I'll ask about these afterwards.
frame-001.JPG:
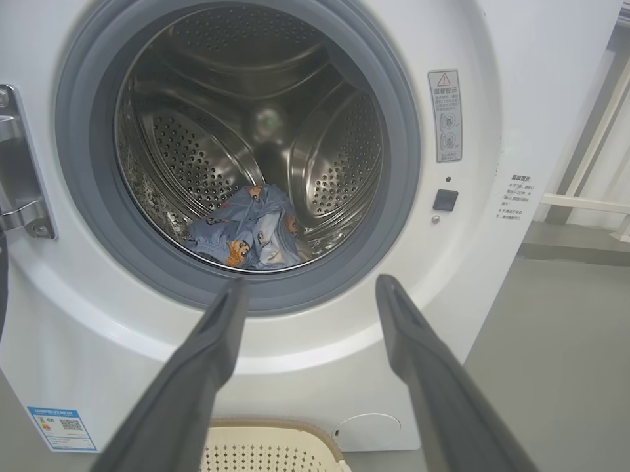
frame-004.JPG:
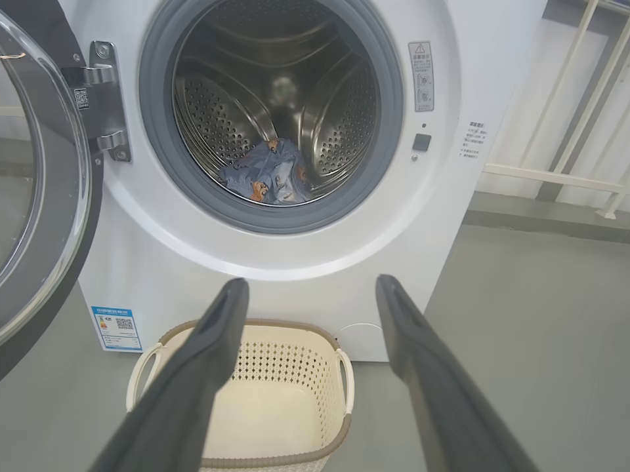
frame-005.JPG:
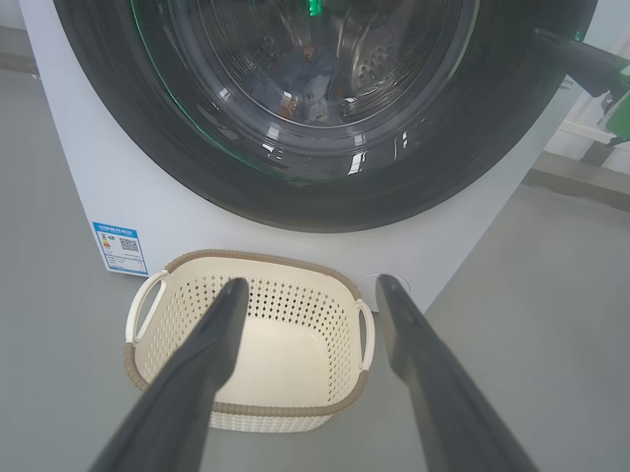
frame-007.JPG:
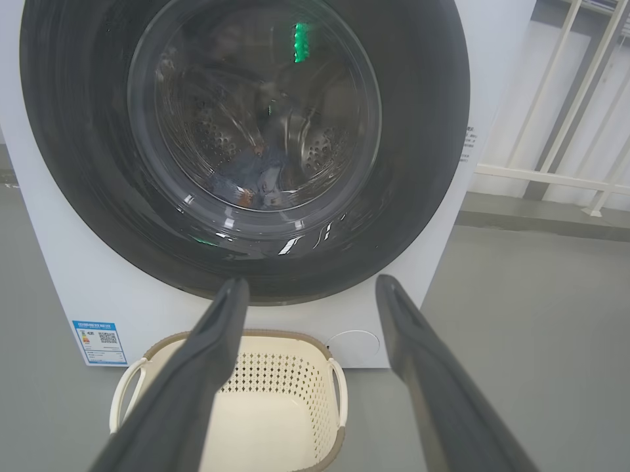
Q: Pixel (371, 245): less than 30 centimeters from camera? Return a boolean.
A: False
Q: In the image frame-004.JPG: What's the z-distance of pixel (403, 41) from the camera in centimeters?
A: 35.2
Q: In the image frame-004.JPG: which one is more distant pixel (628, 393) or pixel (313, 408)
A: pixel (628, 393)
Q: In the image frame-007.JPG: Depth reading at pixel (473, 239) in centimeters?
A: 123.2
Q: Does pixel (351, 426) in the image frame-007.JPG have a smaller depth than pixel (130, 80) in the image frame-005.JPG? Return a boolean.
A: False
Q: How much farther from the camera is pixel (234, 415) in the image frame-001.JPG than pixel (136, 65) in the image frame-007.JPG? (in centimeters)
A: 9.5
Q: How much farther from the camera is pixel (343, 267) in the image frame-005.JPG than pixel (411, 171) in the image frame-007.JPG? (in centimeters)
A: 12.9
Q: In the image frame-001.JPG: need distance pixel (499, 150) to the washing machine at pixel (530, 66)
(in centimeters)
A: 6.8
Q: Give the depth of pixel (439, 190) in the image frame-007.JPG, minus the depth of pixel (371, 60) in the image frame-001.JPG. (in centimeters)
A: 13.8
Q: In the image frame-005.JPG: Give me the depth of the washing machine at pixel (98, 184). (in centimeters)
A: 42.1
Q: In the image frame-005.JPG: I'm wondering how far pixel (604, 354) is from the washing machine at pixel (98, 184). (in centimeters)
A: 97.9
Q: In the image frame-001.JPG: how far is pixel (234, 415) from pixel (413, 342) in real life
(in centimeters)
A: 43.4
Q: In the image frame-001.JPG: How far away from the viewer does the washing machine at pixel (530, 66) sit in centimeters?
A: 24.1
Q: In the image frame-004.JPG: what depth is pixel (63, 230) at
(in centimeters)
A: 26.5
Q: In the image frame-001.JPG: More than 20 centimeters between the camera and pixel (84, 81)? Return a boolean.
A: True
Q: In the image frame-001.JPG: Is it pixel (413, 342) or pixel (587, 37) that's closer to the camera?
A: pixel (413, 342)
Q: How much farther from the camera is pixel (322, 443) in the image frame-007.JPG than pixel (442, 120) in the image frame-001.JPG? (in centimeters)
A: 17.8
